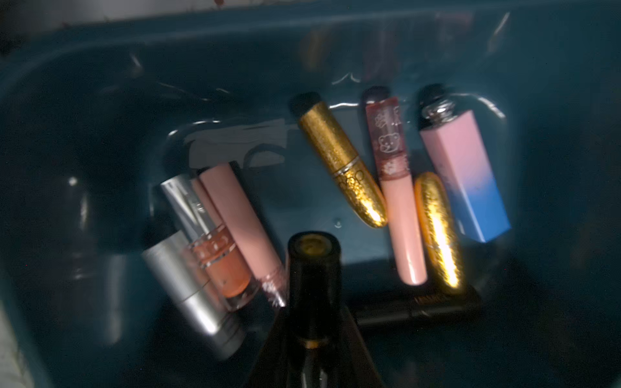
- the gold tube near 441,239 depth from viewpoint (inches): 4.9
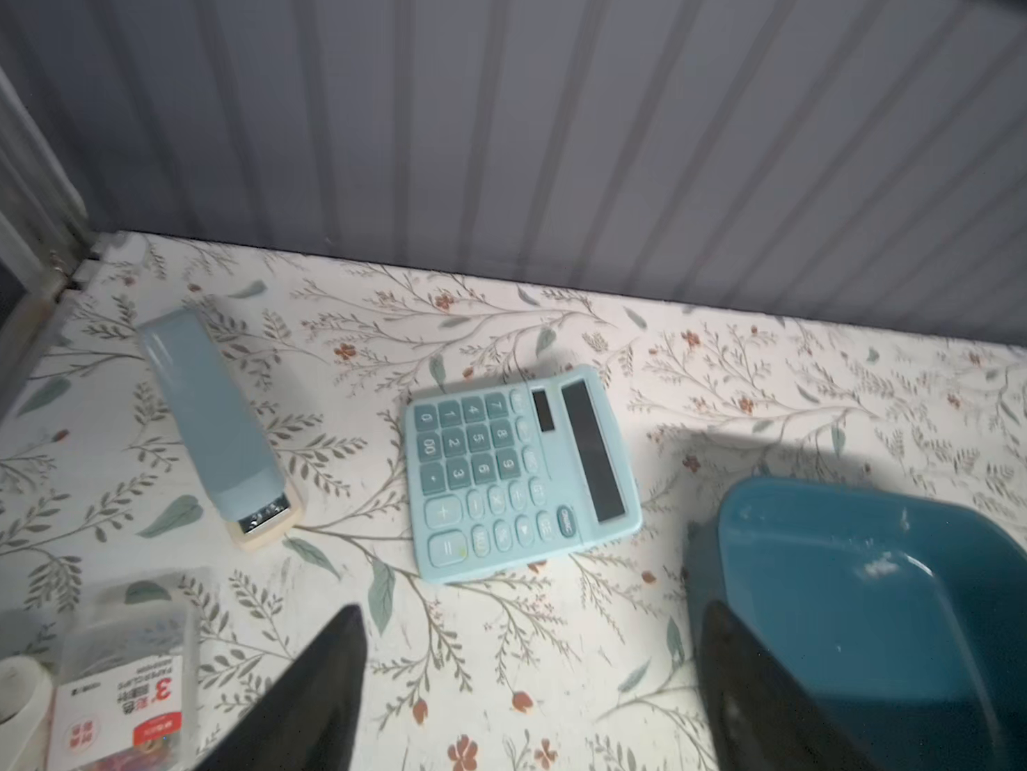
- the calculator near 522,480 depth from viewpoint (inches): 12.4
